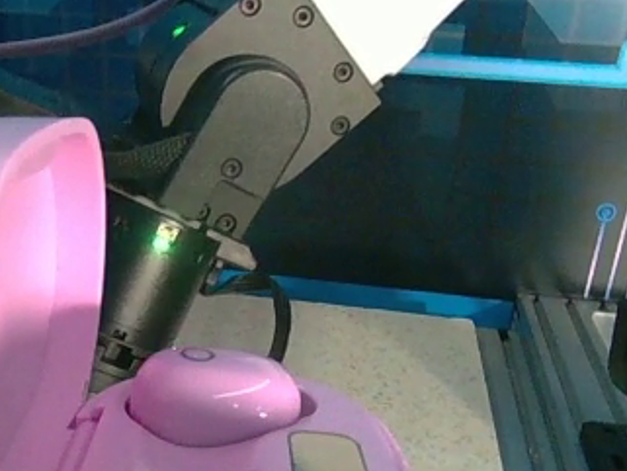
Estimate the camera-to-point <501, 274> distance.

About 29.1 inches.

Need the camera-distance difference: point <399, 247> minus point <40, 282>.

Roughly 25.6 inches.

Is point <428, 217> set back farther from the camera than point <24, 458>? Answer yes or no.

Yes.

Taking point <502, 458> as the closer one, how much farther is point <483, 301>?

9.0 inches farther.

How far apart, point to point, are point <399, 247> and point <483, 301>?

About 3.8 inches.

